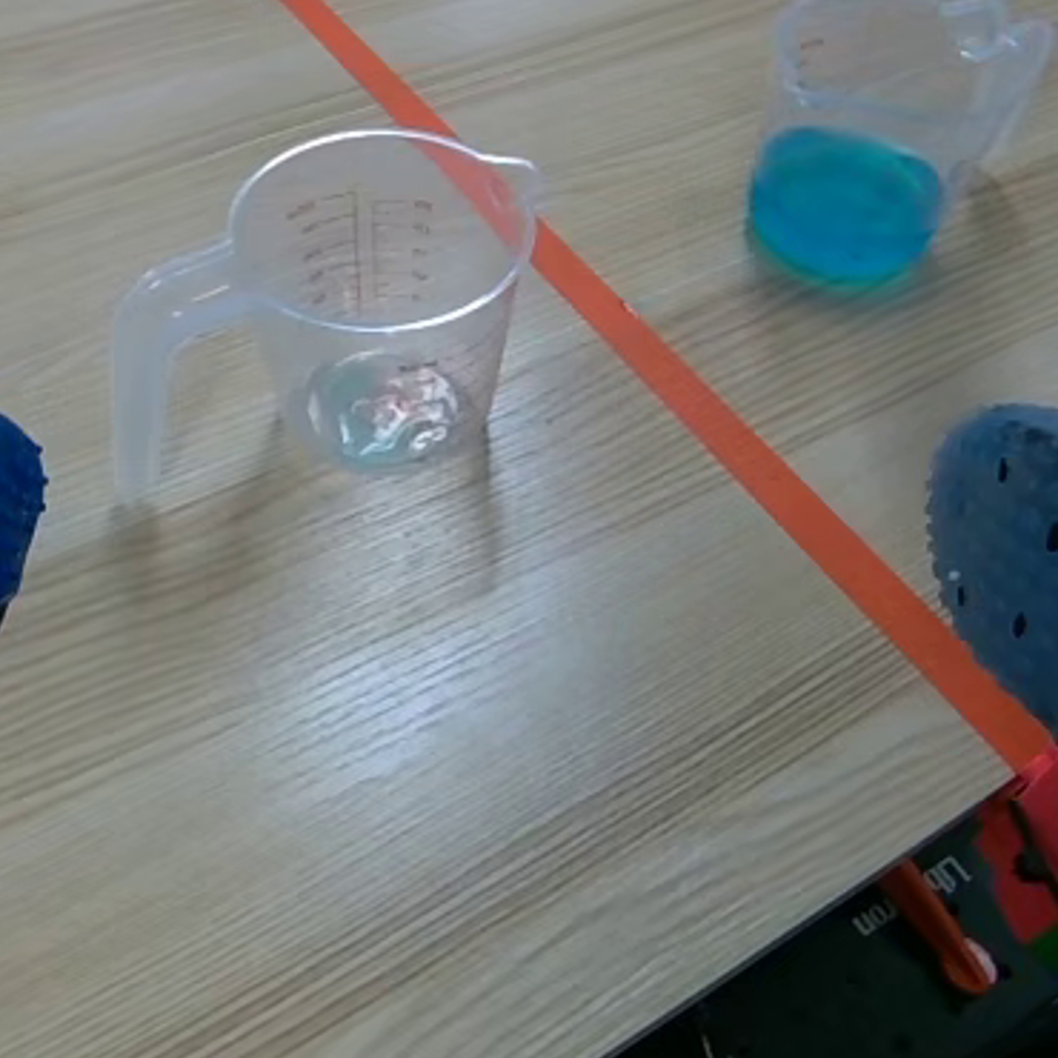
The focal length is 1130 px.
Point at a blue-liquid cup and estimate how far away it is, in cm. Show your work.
Location: (836, 224)
Opposite edges: (768, 117), (991, 152)
Span in the image = √((991 - 768)² + (152 - 117)²) = 226 px
Actual span ≈ 8.1 cm
Distance = focal length × actual span / span in the image = 1130 × 8.1 / 226 = 40.5 cm
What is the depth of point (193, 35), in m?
0.587
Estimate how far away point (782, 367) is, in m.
0.429
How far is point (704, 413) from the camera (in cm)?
41.2
